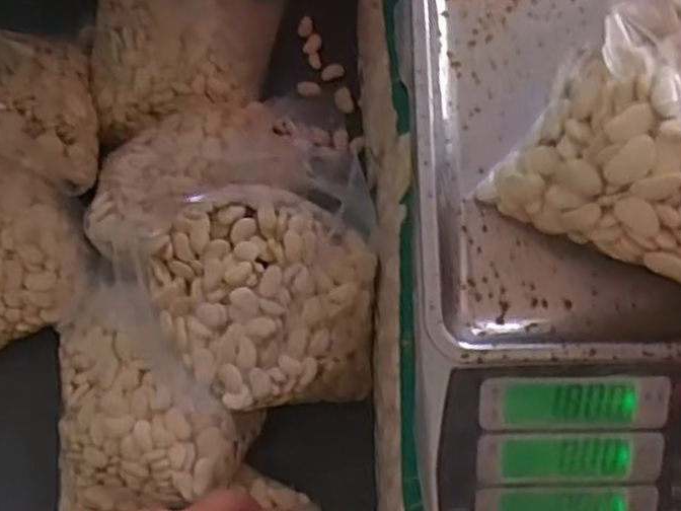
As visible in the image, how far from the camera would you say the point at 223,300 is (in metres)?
0.559

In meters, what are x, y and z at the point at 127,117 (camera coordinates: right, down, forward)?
(-0.178, -0.115, 0.658)

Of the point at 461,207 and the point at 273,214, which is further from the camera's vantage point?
the point at 273,214

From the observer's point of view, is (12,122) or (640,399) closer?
(640,399)

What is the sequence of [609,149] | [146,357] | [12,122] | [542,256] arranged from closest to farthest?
[609,149] → [542,256] → [146,357] → [12,122]

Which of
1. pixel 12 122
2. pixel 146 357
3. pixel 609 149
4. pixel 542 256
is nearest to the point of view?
pixel 609 149

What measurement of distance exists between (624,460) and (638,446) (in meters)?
0.011

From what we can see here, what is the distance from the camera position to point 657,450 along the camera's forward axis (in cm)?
42.9

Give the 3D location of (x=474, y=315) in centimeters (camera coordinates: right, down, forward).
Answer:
(6.7, 3.0, 39.2)

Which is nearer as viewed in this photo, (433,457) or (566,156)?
(566,156)

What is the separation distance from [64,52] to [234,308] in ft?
0.930

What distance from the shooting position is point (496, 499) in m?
0.436

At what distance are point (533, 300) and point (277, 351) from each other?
221mm

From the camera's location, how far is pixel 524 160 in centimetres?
39.0

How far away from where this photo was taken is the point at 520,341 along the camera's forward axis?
1.269 ft

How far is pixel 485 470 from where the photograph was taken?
431mm

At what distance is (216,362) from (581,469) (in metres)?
0.253

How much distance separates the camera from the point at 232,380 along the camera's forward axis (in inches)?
21.70

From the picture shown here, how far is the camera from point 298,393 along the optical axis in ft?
1.863

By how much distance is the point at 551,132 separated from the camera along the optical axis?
383mm

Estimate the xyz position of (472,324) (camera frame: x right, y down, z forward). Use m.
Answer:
(0.065, 0.034, 0.390)

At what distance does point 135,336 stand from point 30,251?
117 mm

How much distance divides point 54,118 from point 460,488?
1.408ft
